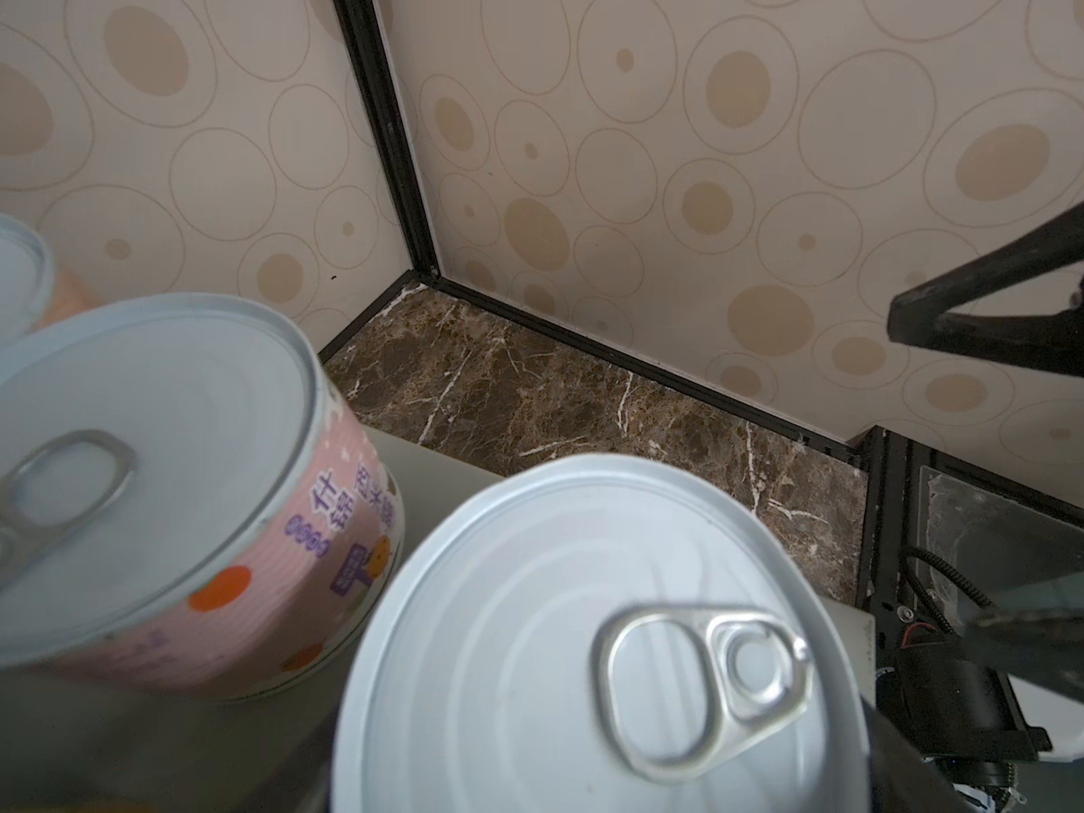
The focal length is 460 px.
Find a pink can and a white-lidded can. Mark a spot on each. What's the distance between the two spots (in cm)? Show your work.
Pink can: pixel (180, 509), depth ~ 8.1 cm
White-lidded can: pixel (600, 658), depth ~ 6.7 cm
Difference across the image ~ 7.7 cm
Depth difference = 8.1 - 6.7 = 1.4 cm
Straight-line distance = sqrt(difference across the image**2 + depth difference**2) = sqrt(7.7**2 + 1.4**2) = 7.8 cm
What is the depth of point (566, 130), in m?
0.518
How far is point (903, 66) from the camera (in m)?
0.357
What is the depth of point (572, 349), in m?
0.653
